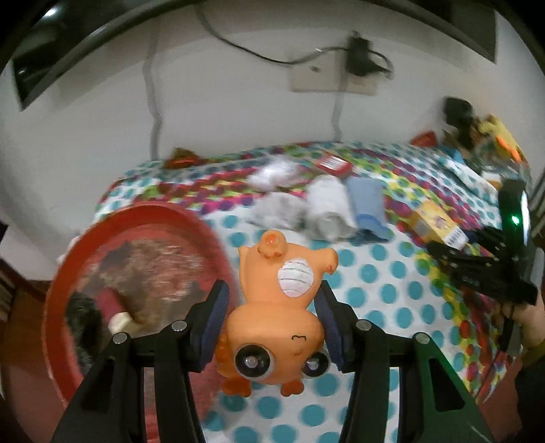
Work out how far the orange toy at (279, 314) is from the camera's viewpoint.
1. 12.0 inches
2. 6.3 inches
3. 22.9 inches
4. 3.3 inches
4. 3.3 inches
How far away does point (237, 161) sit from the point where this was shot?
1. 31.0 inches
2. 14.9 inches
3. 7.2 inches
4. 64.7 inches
2. 14.9 inches
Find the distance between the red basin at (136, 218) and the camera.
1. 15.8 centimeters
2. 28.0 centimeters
2. 28.0 centimeters
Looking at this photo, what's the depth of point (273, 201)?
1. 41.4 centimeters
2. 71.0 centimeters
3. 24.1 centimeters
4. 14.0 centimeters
3. 24.1 centimeters
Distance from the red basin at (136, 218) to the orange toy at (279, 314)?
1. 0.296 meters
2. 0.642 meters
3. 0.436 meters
1. 0.296 meters
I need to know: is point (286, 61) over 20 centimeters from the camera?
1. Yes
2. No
1. Yes
